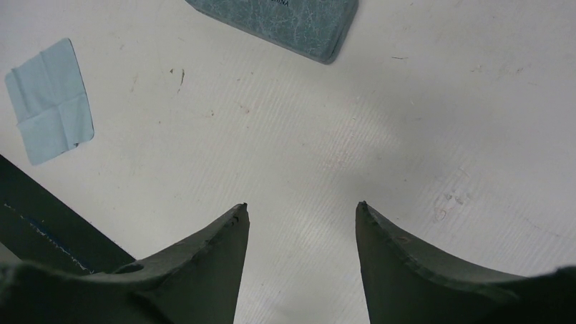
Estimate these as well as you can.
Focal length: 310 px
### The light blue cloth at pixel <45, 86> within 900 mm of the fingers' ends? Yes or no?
yes

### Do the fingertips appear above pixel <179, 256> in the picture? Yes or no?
yes

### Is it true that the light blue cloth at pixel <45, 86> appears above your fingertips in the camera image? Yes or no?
yes

